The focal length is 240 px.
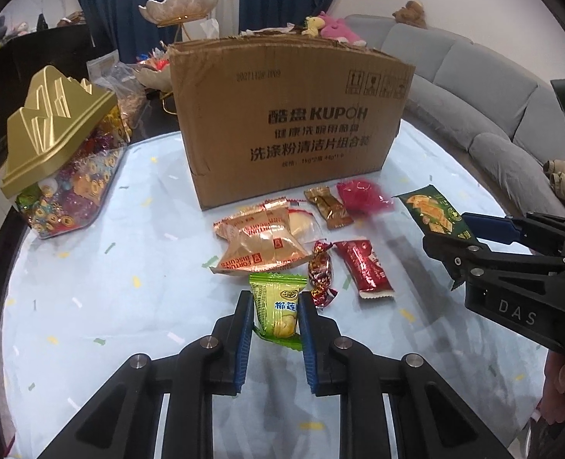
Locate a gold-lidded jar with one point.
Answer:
(59,157)

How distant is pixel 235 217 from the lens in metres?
0.195

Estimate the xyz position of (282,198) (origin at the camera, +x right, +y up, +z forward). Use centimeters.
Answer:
(0.0, 2.7, 20.7)

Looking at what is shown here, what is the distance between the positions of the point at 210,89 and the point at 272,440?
233 millimetres

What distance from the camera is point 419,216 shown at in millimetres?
153

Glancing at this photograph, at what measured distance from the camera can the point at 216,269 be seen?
0.152 m

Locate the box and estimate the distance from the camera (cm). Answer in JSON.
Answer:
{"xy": [290, 126], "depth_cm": 18.9}

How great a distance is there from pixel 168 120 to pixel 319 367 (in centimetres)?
47.0

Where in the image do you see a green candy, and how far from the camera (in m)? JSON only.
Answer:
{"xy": [278, 310], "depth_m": 0.108}

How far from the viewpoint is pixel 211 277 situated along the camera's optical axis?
17.8 cm

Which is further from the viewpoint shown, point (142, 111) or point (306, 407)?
point (142, 111)

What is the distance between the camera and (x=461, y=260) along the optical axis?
0.106m

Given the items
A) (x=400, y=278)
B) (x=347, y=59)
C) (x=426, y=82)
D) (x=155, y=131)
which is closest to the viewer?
(x=347, y=59)

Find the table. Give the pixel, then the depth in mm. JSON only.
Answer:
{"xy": [86, 284], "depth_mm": 159}

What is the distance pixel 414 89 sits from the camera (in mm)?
820

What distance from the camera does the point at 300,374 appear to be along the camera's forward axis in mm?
134

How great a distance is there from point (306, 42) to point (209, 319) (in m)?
0.342

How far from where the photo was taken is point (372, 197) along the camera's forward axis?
196 mm

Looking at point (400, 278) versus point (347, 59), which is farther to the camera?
point (400, 278)

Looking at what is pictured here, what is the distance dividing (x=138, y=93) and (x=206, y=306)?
59.8 cm

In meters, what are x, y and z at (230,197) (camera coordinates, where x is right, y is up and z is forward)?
(-0.050, 0.031, 0.224)
